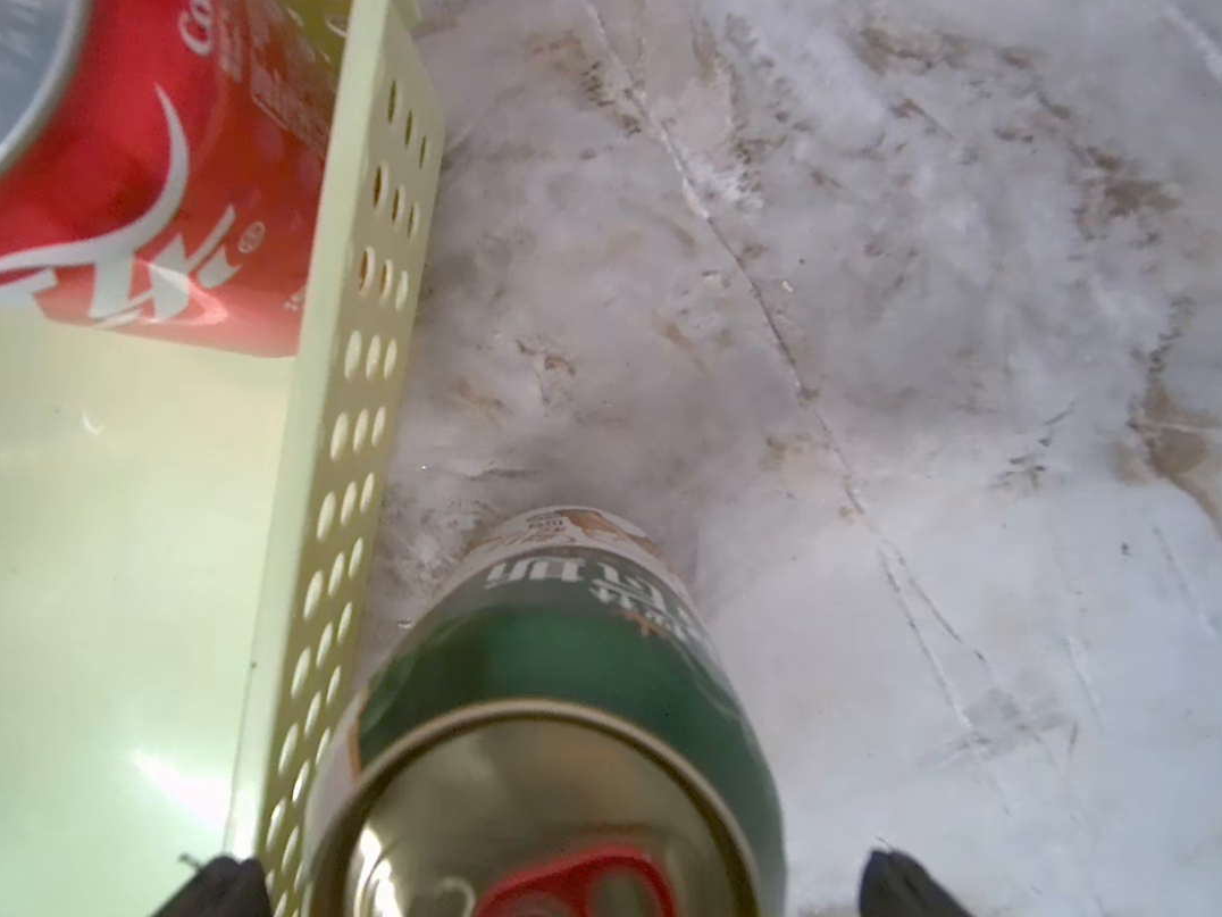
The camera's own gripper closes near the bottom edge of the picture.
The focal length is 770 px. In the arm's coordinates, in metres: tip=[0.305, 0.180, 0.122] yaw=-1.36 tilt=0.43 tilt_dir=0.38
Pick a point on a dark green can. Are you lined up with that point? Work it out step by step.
Dark green can: pixel (540, 783)
Where the gripper would land: (567, 896)
Gap right in the image ≈ -0.003 m
Gap up in the image ≈ 0.016 m
Image right, in the arm's axes = (cos(yaw), sin(yaw)) = (cos(-1.36), sin(-1.36)) = (0.209, -0.978)
Image up, in the arm's axes = (-sin(yaw), cos(yaw)) = (0.978, 0.209)
Move = gap right * image right + gap up * image up = -0.003 * (0.209, -0.978) + 0.016 * (0.978, 0.209) = (0.015, 0.006) m
New position = tip + move = (0.305, 0.180) + (0.015, 0.006) = (0.320, 0.186) m
Distance to move = sqrt(0.015^2 + 0.006^2) = 0.016 m
Lined up (within 0.02 m)? 0.016 < 0.02, so yes
